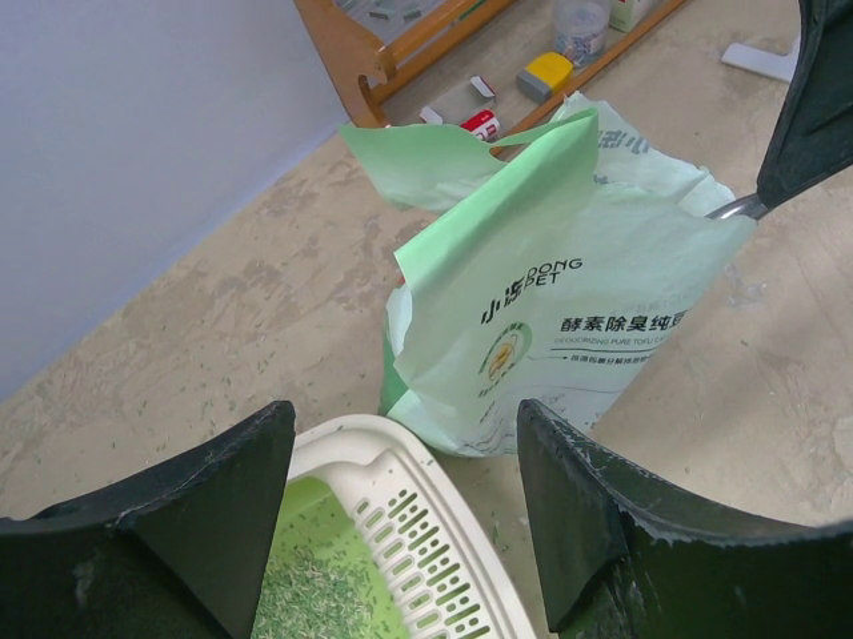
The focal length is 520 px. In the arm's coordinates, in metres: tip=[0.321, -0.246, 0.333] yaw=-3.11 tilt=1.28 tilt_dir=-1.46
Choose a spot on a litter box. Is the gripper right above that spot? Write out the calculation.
Litter box: pixel (360, 466)
Spot straight below the gripper: (514, 513)
Offset right in the image ≈ -0.098 m
Offset up in the image ≈ 0.025 m
Image right, in the arm's axes = (cos(yaw), sin(yaw)) = (cos(-3.11), sin(-3.11)) = (-1.000, -0.032)
Image up, in the arm's axes = (-sin(yaw), cos(yaw)) = (0.032, -1.000)
Move = offset right · image right + offset up · image up = -0.098 · (-1.000, -0.032) + 0.025 · (0.032, -1.000) = (0.099, -0.022) m
New position = tip + move = (0.321, -0.246) + (0.099, -0.022) = (0.420, -0.268) m
Length of the move = √(0.099² + (-0.022)²) = 0.101 m
Lined up (within 0.02 m)? 0.101 ≥ 0.02, so no
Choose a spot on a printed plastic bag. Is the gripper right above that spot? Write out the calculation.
Printed plastic bag: pixel (573, 253)
Spot straight below the gripper: (514, 513)
Offset right in the image ≈ 0.058 m
Offset up in the image ≈ 0.100 m
Image right, in the arm's axes = (cos(yaw), sin(yaw)) = (cos(-3.11), sin(-3.11)) = (-1.000, -0.032)
Image up, in the arm's axes = (-sin(yaw), cos(yaw)) = (0.032, -1.000)
Move = offset right · image right + offset up · image up = 0.058 · (-1.000, -0.032) + 0.100 · (0.032, -1.000) = (-0.055, -0.102) m
New position = tip + move = (0.321, -0.246) + (-0.055, -0.102) = (0.266, -0.348) m
Length of the move = √((-0.055)² + (-0.102)²) = 0.116 m
Lined up (within 0.02 m)? 0.116 ≥ 0.02, so no
